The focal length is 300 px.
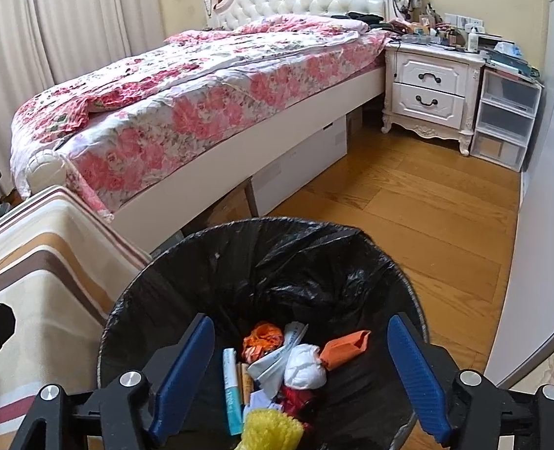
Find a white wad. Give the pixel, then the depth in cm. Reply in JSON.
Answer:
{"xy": [304, 367], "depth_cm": 25.8}

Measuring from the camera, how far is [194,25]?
2.60 metres

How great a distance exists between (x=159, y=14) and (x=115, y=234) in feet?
10.43

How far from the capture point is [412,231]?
1.03m

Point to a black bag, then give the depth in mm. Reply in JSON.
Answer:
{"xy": [223, 269], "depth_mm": 314}

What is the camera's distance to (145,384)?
68mm

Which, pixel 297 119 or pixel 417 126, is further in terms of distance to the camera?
pixel 417 126

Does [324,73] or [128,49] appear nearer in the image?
[324,73]

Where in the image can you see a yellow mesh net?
(269, 440)

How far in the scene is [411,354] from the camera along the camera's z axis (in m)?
0.09

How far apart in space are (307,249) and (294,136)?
0.91m

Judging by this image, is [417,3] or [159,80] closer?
[159,80]

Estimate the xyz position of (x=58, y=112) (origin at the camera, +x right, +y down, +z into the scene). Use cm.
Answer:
(-64.4, -33.6, 66.6)

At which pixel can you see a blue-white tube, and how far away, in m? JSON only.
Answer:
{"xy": [231, 391], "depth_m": 0.270}

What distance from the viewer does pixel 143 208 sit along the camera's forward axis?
0.72 metres

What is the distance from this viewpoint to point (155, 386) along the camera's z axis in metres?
0.07

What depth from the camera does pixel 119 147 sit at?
23.86 inches

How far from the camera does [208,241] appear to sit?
312mm

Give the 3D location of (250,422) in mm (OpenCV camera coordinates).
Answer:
(-26, 165, 215)

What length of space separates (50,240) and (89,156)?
397 millimetres

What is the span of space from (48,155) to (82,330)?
42.6 centimetres
